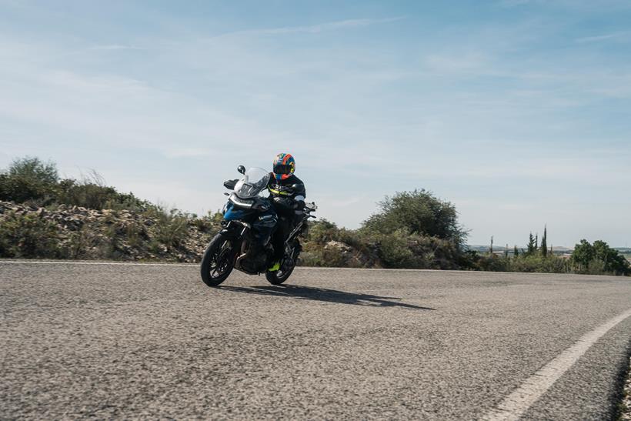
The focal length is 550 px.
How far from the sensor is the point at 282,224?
8344mm

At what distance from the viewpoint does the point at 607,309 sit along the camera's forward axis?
30.7 feet

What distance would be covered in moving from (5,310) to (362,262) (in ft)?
44.7

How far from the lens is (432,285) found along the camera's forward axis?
438 inches

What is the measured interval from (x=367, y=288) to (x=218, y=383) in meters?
6.34

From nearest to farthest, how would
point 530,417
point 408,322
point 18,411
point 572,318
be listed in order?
point 18,411
point 530,417
point 408,322
point 572,318

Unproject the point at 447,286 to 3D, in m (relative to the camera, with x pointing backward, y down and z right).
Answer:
(-11.07, 1.53, 2.66)

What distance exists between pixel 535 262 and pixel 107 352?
105 feet

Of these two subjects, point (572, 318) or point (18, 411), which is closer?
point (18, 411)

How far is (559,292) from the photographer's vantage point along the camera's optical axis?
12.1 metres

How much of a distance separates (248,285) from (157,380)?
4.91 meters

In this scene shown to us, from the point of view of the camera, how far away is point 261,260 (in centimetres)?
793

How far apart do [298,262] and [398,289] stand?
518 centimetres

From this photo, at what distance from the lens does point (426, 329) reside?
5.63 m

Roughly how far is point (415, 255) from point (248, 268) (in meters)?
15.0

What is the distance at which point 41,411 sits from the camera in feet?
8.45

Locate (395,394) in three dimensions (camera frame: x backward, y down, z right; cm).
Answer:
(-335, 112, 48)

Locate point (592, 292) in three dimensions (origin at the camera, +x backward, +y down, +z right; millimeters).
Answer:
(-13008, 1948, 6543)

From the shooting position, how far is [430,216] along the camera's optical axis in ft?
93.9

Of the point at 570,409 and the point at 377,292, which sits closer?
the point at 570,409

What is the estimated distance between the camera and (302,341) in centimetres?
453

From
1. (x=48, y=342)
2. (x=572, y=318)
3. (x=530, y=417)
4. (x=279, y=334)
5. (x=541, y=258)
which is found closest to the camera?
(x=530, y=417)

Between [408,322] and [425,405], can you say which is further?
[408,322]
